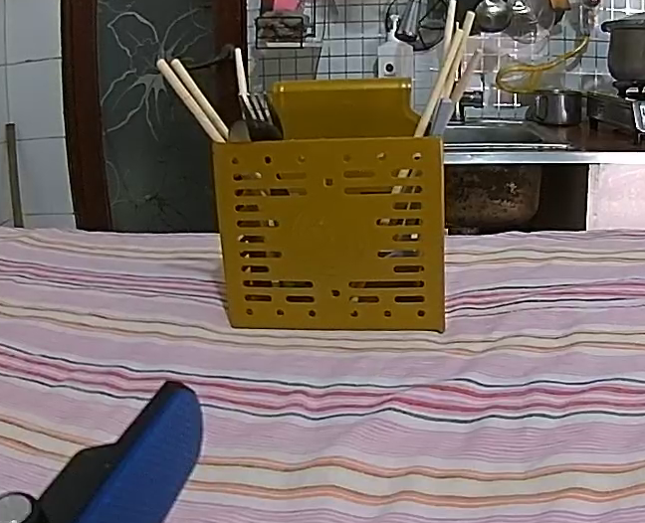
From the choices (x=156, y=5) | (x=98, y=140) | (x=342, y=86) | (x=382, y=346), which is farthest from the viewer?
(x=98, y=140)

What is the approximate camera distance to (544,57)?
4.995 ft

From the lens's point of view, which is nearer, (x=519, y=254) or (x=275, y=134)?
(x=275, y=134)

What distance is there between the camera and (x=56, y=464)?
0.279 m

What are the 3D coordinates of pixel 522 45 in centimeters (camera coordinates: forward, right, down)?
(151.7, 52.7, -58.4)

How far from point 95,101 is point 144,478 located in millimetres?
1931

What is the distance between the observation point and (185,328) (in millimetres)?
431

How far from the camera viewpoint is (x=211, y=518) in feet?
0.808

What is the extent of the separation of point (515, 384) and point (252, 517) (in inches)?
6.46

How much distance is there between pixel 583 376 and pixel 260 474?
187 millimetres

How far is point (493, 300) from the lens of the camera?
0.438m

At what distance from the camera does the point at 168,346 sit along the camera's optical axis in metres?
0.403

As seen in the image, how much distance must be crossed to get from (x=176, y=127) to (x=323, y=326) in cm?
151.3

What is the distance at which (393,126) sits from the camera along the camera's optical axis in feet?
1.477

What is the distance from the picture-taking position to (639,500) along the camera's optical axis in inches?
8.74

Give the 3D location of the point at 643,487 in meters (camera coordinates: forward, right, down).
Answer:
(0.228, 0.134, 0.103)

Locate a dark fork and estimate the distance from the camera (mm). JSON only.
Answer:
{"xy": [257, 117], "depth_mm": 459}

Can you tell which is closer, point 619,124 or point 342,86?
point 342,86
